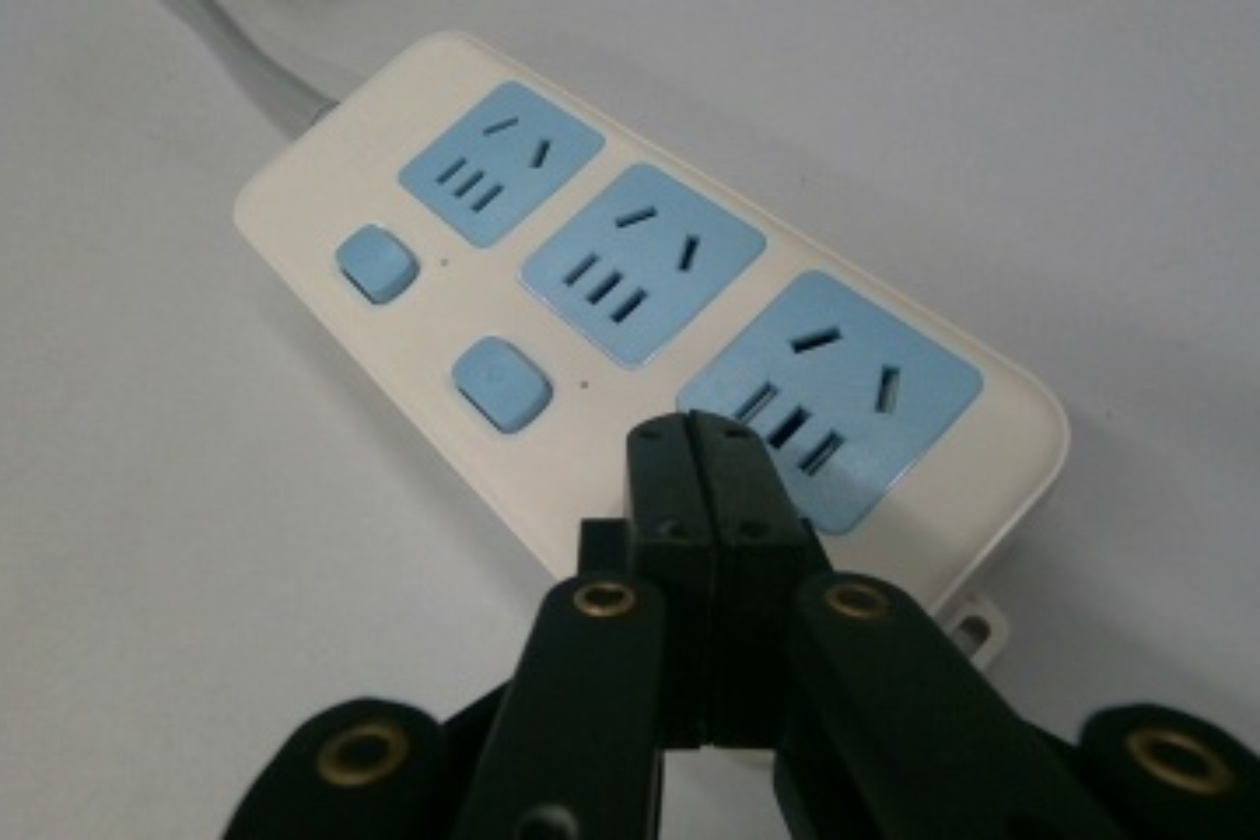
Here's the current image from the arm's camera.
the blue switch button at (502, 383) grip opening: 12 millimetres
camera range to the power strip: 136 millimetres
